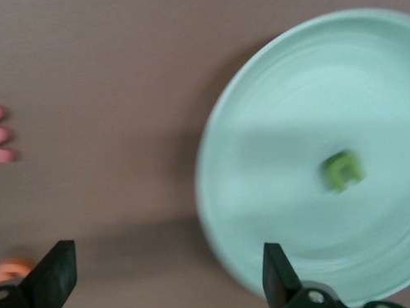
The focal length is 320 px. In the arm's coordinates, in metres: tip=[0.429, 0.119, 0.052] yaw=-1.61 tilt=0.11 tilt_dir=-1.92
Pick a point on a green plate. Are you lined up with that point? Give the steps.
Green plate: at (258, 205)
Where the gripper would land: (167, 207)
Error right in the image ≈ 0.063 m
Error up in the image ≈ -0.002 m
Image right, in the arm's axes = (cos(yaw), sin(yaw)) = (cos(-1.61), sin(-1.61)) = (-0.039, -0.999)
Image up, in the arm's axes = (-sin(yaw), cos(yaw)) = (0.999, -0.039)
Move = error right × image right + error up × image up = 0.063 × (-0.039, -0.999) + (-0.002) × (0.999, -0.039) = (-0.004, -0.063) m
Goal = tip + move = (0.429, 0.119) + (-0.004, -0.063) = (0.425, 0.056) m
Distance to move = √((-0.004)² + (-0.063)²) = 0.063 m
Lined up (within 0.02 m)? 0.063 ≥ 0.02, so no
